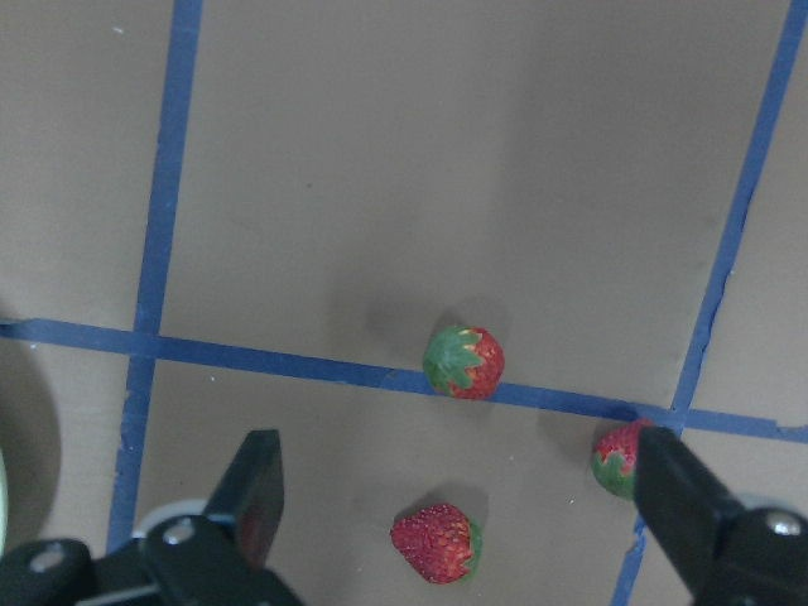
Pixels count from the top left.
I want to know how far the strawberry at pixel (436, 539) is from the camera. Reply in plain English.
246 millimeters, roughly.

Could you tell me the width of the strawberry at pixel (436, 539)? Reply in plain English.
My estimate is 33 millimeters.

